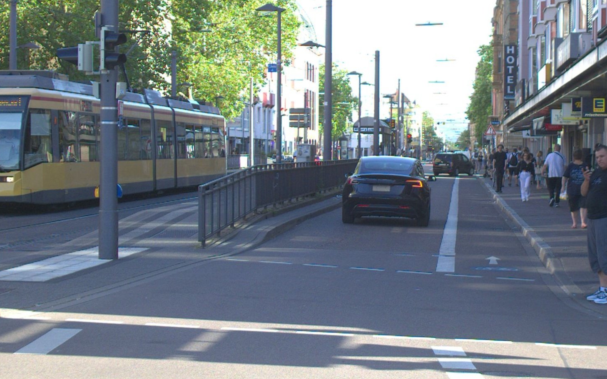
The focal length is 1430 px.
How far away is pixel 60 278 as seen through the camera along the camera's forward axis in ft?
54.2

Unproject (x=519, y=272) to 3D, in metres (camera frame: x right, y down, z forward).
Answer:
(2.94, 1.12, 19.41)

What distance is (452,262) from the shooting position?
68.3ft

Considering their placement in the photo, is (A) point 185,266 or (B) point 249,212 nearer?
(A) point 185,266

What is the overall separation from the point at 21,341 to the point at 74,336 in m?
0.52

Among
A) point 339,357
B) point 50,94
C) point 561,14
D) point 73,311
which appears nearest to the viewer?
point 339,357

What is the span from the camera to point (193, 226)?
2490cm

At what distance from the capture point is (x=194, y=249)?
21332mm

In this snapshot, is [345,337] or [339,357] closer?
[339,357]

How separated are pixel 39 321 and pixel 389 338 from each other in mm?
3075

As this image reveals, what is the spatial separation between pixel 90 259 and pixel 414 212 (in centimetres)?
1115

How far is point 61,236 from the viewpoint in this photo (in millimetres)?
24375

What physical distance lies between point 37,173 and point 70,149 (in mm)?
1607

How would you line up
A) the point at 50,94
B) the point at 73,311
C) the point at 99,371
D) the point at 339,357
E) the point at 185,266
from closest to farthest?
1. the point at 99,371
2. the point at 339,357
3. the point at 73,311
4. the point at 185,266
5. the point at 50,94

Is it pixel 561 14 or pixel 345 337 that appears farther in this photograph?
pixel 561 14

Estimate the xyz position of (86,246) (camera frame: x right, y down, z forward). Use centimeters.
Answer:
(-334, 87, 2194)

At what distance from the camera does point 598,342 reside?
12.5m

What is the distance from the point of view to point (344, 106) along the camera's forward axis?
45493mm

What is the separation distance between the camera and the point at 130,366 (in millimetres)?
10337

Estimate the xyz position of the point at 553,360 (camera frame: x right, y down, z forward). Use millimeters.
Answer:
(1985, 1350, 11347)

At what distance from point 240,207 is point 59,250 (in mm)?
4651

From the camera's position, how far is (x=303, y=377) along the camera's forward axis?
1009 centimetres

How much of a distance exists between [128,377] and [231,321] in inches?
132
